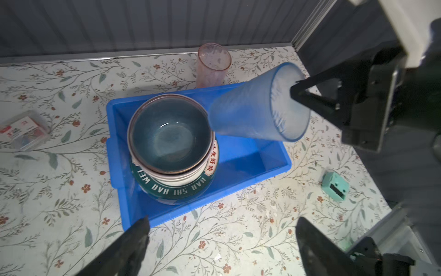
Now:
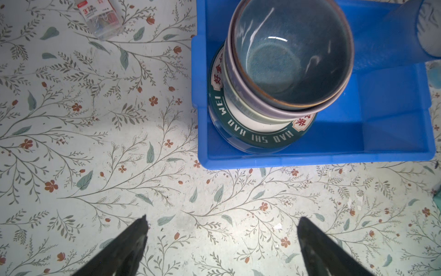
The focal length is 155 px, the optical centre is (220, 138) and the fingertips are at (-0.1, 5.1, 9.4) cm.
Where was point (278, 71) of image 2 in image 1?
[179, 142]
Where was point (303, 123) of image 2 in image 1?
[211, 168]
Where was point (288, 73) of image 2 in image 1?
[186, 141]
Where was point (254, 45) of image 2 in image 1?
[157, 131]
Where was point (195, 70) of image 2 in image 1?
[110, 162]
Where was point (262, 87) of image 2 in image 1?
[168, 158]
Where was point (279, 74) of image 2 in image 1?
[180, 144]
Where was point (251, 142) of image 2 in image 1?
[174, 197]
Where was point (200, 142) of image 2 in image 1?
[122, 216]
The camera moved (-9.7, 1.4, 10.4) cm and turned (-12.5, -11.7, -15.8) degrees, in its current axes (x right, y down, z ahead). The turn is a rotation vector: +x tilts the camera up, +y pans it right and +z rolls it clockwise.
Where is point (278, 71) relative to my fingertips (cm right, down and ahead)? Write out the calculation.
Match in image 1: (179, 142)
Lens distortion: small
Corrected for the turn = (179, 142) rotated by (12.5, 11.7, 15.8) degrees = (216, 102)
Parallax in x = 216 - 278 = -62 px
Pixels from centre = 216 - 220 = -4 px
Depth = (focal length * move right - pixels from centre * move ahead) / parallax = (155 * (-9.7) - (-4) * 10.4) / (-62) = (-1503.5 - (-41.6)) / (-62) = -1461.9 / (-62) = 23.6 cm
Right of the camera ≈ 8.8 cm
Down from the camera ≈ -9.4 cm
Offset = (right, down, depth) - fingertips = (8.8, -9.4, 23.6) - (-0.1, 5.1, 9.4) = (8.9, -14.5, 14.2) cm
Between the fingers? no
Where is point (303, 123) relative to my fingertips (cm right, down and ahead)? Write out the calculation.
Match in image 1: (211, 168)
Lens distortion: small
Corrected for the turn = (211, 168) rotated by (12.5, 11.7, 15.8) degrees = (239, 135)
Parallax in x = 239 - 303 = -64 px
Pixels from centre = 239 - 220 = 19 px
Depth = (focal length * move right - pixels from centre * move ahead) / parallax = (155 * (-9.7) - 19 * 10.4) / (-64) = (-1503.5 - 197.6) / (-64) = -1701.1 / (-64) = 26.6 cm
Right of the camera ≈ 14.2 cm
Down from the camera ≈ -2.4 cm
Offset = (right, down, depth) - fingertips = (14.2, -2.4, 26.6) - (-0.1, 5.1, 9.4) = (14.3, -7.5, 17.2) cm
Between the fingers? no
